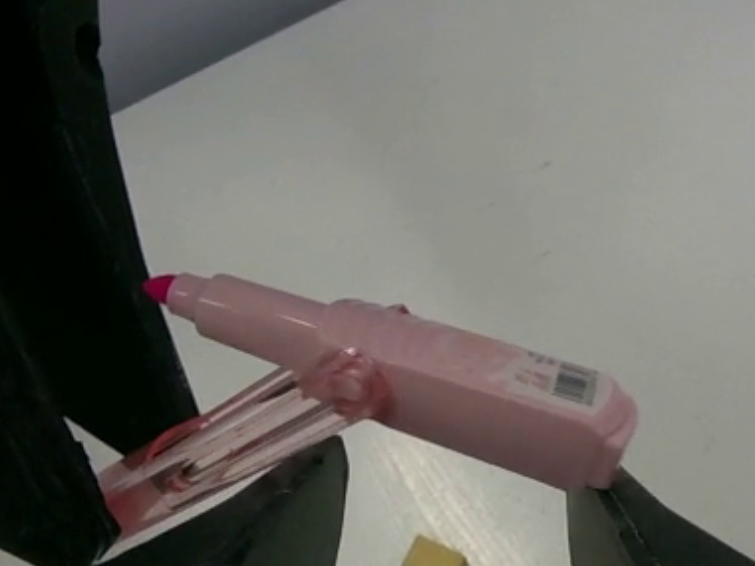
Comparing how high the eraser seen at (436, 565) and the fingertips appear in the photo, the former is lower.
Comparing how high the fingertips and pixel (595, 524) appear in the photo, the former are higher.
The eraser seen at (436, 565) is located 32.4cm from the end effector's fingertips.
